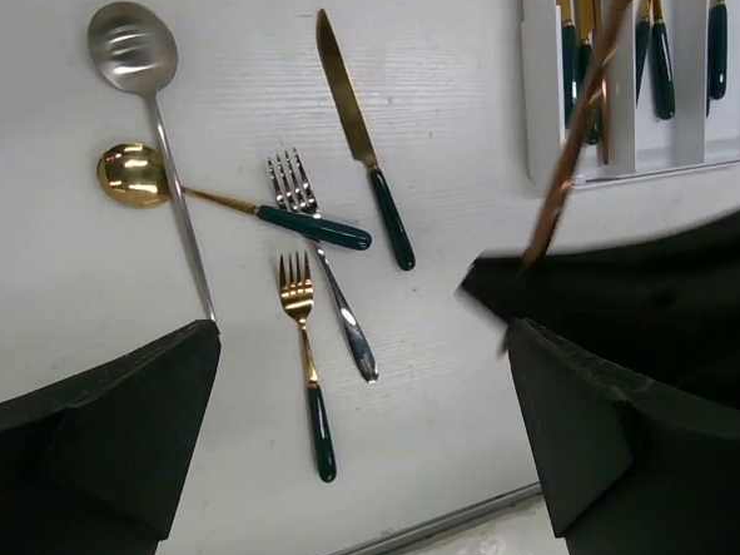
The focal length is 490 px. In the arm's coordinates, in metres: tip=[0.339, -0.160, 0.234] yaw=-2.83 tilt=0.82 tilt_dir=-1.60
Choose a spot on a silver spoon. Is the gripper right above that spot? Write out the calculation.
Silver spoon: at (132, 44)
Spot straight below the gripper: (270, 262)
Gap right in the image ~ -0.079 m
Gap up in the image ~ 0.135 m
Image right, in the arm's axes = (cos(yaw), sin(yaw)) = (cos(-2.83), sin(-2.83)) = (-0.952, -0.307)
Image up, in the arm's axes = (-sin(yaw), cos(yaw)) = (0.307, -0.952)
Move = gap right * image right + gap up * image up = -0.079 * (-0.952, -0.307) + 0.135 * (0.307, -0.952) = (0.117, -0.104) m
New position = tip + move = (0.339, -0.160) + (0.117, -0.104) = (0.456, -0.264) m
Length of the move = sqrt(0.117**2 + (-0.104)**2) = 0.157 m
Lined up (within 0.02 m)? 0.157 >= 0.02, so no
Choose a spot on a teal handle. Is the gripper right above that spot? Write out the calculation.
Teal handle: at (341, 234)
Spot straight below the gripper: (270, 262)
Gap right in the image ~ 0.048 m
Gap up in the image ~ 0.019 m
Image right, in the arm's axes = (cos(yaw), sin(yaw)) = (cos(-2.83), sin(-2.83)) = (-0.952, -0.307)
Image up, in the arm's axes = (-sin(yaw), cos(yaw)) = (0.307, -0.952)
Move = gap right * image right + gap up * image up = 0.048 * (-0.952, -0.307) + 0.019 * (0.307, -0.952) = (-0.040, -0.033) m
New position = tip + move = (0.339, -0.160) + (-0.040, -0.033) = (0.299, -0.193) m
Length of the move = sqrt((-0.040)**2 + (-0.033)**2) = 0.052 m
Lined up (within 0.02 m)? 0.052 >= 0.02, so no
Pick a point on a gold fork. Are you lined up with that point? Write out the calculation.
Gold fork: at (296, 288)
Spot straight below the gripper: (270, 262)
Gap right in the image ~ 0.018 m
Gap up in the image ~ -0.020 m
Image right, in the arm's axes = (cos(yaw), sin(yaw)) = (cos(-2.83), sin(-2.83)) = (-0.952, -0.307)
Image up, in the arm's axes = (-sin(yaw), cos(yaw)) = (0.307, -0.952)
Move = gap right * image right + gap up * image up = 0.018 * (-0.952, -0.307) + (-0.020) * (0.307, -0.952) = (-0.023, 0.014) m
New position = tip + move = (0.339, -0.160) + (-0.023, 0.014) = (0.316, -0.146) m
Length of the move = sqrt((-0.023)**2 + 0.014**2) = 0.027 m
Lined up (within 0.02 m)? 0.027 >= 0.02, so no
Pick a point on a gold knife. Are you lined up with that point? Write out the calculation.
Gold knife: at (348, 112)
Spot straight below the gripper: (270, 262)
Gap right in the image ~ 0.059 m
Gap up in the image ~ 0.107 m
Image right, in the arm's axes = (cos(yaw), sin(yaw)) = (cos(-2.83), sin(-2.83)) = (-0.952, -0.307)
Image up, in the arm's axes = (-sin(yaw), cos(yaw)) = (0.307, -0.952)
Move = gap right * image right + gap up * image up = 0.059 * (-0.952, -0.307) + 0.107 * (0.307, -0.952) = (-0.023, -0.120) m
New position = tip + move = (0.339, -0.160) + (-0.023, -0.120) = (0.316, -0.280) m
Length of the move = sqrt((-0.023)**2 + (-0.120)**2) = 0.122 m
Lined up (within 0.02 m)? 0.122 >= 0.02, so no
